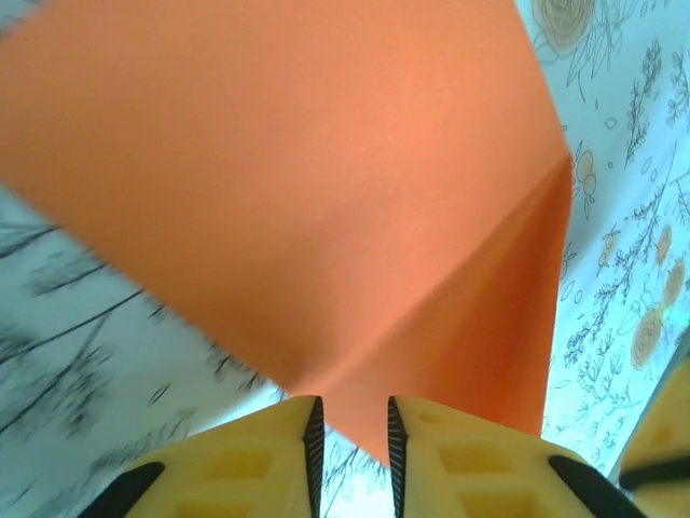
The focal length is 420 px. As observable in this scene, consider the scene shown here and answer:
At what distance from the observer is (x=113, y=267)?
0.08 m

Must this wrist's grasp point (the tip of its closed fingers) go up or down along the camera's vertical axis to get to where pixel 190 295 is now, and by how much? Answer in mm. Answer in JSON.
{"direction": "up", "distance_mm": 27}

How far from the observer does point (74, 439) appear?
0.264 ft

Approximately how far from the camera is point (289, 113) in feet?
0.30

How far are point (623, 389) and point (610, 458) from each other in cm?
4.6

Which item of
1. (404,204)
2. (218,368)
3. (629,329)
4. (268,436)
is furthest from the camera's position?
(629,329)

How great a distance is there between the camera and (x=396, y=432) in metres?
0.08

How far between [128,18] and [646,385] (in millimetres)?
320

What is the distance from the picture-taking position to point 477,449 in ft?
0.23

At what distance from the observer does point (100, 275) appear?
0.255 ft

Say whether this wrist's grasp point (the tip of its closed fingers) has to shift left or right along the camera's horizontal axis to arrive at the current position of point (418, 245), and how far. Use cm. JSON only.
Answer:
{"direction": "right", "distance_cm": 1.9}

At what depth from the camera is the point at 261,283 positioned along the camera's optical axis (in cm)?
9.7

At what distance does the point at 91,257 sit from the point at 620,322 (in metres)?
0.24

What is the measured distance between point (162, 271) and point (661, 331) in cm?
29.4

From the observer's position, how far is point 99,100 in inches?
2.84

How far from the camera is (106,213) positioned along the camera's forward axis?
0.08 meters

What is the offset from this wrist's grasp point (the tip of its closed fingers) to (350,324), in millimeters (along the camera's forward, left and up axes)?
(21, 1, 17)

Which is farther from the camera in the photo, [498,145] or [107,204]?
[498,145]

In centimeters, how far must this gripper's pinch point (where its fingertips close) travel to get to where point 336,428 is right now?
2.9

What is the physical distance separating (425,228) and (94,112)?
0.09 m

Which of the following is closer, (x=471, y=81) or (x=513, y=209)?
(x=471, y=81)

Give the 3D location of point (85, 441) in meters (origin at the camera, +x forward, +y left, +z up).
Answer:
(0.082, 0.052, -0.036)

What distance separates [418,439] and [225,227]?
5.7 cm

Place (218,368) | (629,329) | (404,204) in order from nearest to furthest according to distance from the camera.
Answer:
(218,368), (404,204), (629,329)

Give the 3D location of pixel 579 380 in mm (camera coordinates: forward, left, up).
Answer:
(205, -113, -59)

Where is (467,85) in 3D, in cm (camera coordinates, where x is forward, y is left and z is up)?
(12.2, -3.5, 5.1)

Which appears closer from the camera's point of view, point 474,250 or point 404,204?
point 404,204
